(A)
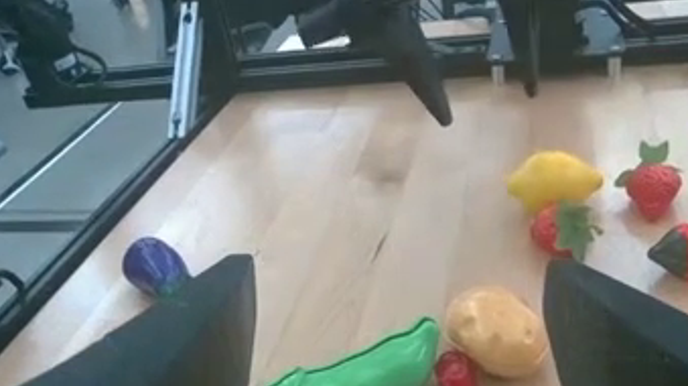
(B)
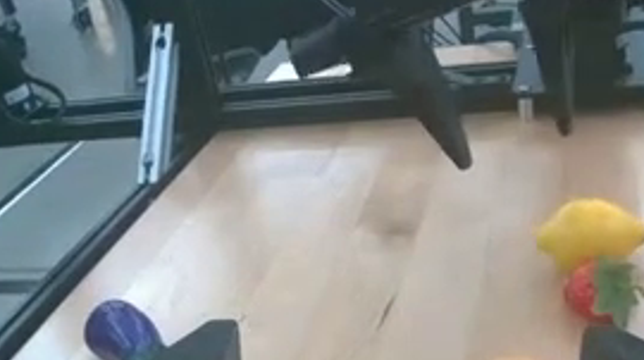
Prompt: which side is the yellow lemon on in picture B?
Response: right

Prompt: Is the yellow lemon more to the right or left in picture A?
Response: right

